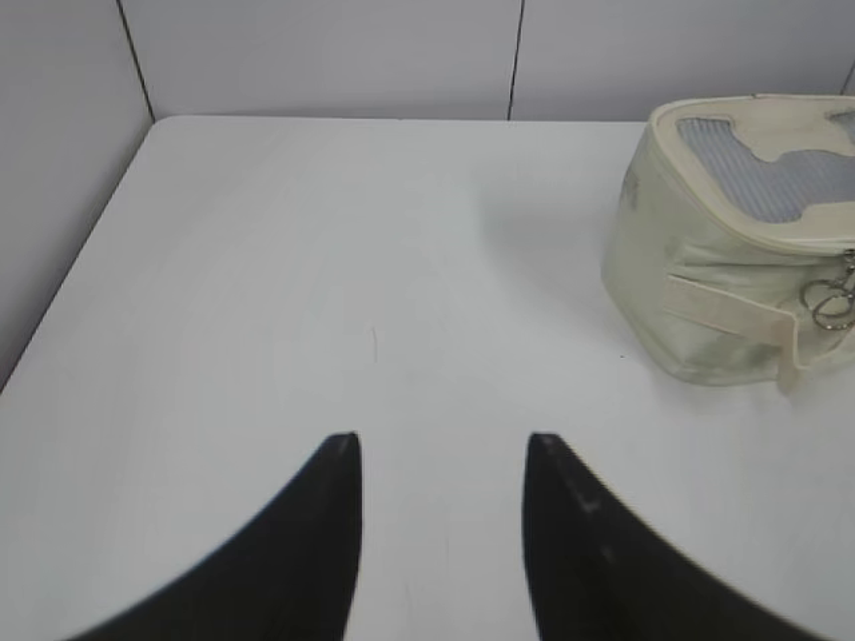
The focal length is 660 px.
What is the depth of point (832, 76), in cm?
75.3
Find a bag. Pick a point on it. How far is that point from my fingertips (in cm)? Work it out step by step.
Where the fingertips would meet: pixel (442, 492), depth ≈ 12.0 cm
Bag: pixel (736, 247), depth ≈ 38.8 cm
Forward = object depth − fingertip depth = 38.8 − 12.0 = 26.8 cm
Right of the fingertips ≈ 17.9 cm
Down from the fingertips ≈ -6.5 cm
Total distance = √(forward² + right² + down²) = √(26.8² + 17.9² + (-6.5)²) = 32.9 cm
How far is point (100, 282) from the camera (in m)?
0.53
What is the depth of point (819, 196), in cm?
39.8
